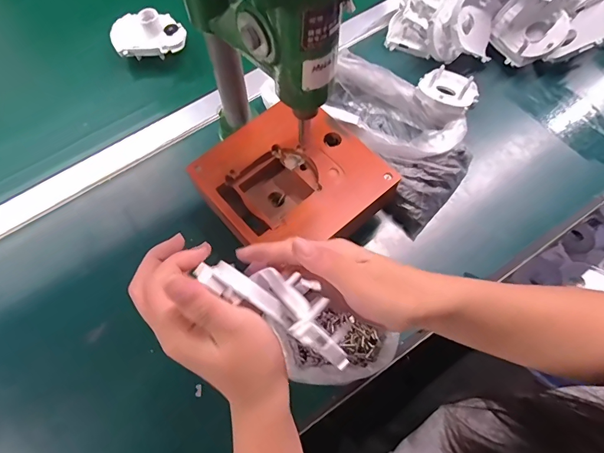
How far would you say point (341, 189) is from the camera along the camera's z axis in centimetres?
38.0

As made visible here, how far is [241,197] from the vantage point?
386 mm

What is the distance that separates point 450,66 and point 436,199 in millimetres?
196

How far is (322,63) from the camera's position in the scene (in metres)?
0.256

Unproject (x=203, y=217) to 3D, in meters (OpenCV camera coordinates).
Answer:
(-0.112, -0.010, 0.439)

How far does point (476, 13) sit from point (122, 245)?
502 mm

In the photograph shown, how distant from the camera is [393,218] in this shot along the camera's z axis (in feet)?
1.468

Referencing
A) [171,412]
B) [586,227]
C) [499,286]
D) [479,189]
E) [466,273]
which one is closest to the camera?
[499,286]

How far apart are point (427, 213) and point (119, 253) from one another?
33.6 cm

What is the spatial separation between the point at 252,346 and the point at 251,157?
0.694ft

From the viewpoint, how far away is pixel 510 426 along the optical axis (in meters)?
0.281

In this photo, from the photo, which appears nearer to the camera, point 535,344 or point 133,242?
point 535,344

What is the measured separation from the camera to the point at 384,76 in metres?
0.483

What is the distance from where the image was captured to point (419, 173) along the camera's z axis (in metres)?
0.429

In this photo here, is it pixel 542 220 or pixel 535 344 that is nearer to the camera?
pixel 535 344

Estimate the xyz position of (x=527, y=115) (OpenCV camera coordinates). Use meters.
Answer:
(0.270, -0.134, 0.492)

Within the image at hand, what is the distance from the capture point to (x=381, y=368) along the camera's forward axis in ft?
1.148

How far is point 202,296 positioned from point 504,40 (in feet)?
1.661

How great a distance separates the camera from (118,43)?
50.8cm

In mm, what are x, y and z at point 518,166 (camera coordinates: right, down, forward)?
(245, -69, 467)

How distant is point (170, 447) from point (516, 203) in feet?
1.422

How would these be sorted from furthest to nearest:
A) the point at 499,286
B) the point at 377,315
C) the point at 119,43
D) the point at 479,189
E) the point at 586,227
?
the point at 586,227 → the point at 119,43 → the point at 479,189 → the point at 499,286 → the point at 377,315
